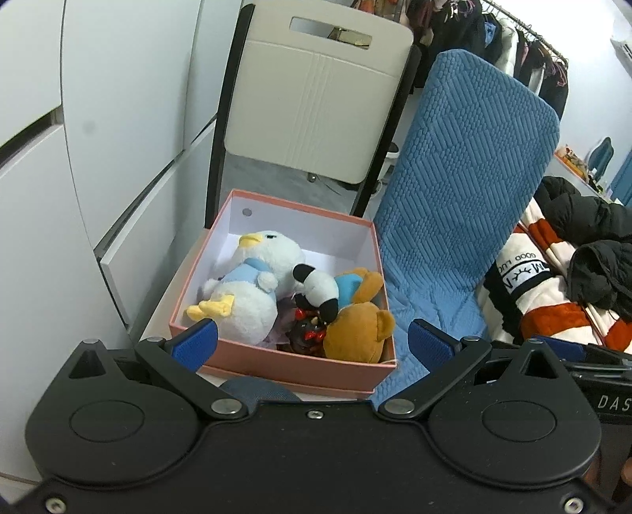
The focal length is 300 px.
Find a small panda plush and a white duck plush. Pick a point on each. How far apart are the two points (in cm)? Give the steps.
Small panda plush: at (316, 290), depth ≈ 44.7 cm
White duck plush: at (240, 300), depth ≈ 41.5 cm
Offset in the image plane ≈ 11.1 cm
Depth offset = 44.7 - 41.5 = 3.2 cm
Straight-line distance = √(offset in the image plane² + depth offset²) = √(11.1² + 3.2²) = 11.6 cm
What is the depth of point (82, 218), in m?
0.341
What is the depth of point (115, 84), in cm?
30.2
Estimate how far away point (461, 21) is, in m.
1.049
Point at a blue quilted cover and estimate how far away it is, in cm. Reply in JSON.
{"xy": [481, 140], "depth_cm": 52.5}
